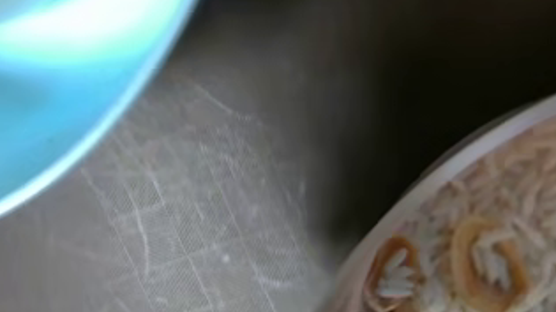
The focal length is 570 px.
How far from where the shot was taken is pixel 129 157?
121mm

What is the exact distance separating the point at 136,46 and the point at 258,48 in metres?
0.02

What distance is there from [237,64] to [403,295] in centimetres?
5.5

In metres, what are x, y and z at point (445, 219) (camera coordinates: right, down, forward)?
(0.031, 0.012, 0.104)

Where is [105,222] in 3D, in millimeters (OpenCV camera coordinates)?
(-37, 14, 125)

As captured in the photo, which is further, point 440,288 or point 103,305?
point 103,305

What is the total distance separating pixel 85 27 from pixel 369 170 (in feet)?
0.20

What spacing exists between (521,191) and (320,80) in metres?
0.04

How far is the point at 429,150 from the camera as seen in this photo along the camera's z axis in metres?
0.11

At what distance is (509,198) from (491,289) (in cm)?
1.7

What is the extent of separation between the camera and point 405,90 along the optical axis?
109mm

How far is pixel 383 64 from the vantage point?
0.11m

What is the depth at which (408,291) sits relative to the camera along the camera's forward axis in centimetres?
10.6

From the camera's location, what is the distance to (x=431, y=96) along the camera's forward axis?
10.9 centimetres

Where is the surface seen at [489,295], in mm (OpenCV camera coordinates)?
(39, 26, 104)

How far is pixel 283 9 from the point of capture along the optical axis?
109 millimetres

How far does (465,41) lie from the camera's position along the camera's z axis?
0.11m

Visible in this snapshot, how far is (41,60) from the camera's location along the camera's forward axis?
0.368ft

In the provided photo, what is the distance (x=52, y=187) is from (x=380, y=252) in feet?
0.23

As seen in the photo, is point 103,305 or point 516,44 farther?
point 103,305
